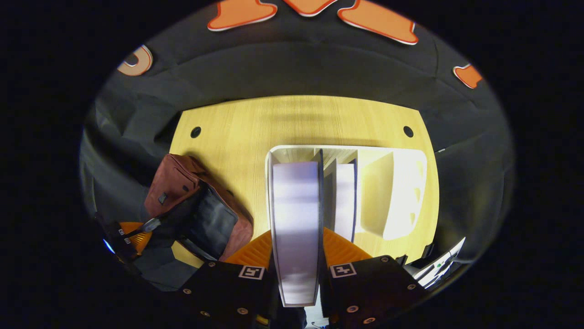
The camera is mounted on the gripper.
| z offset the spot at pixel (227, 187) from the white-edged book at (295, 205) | 32.8cm |
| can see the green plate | no |
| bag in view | yes |
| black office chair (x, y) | no black office chair in view |
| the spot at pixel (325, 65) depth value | 25.9cm |
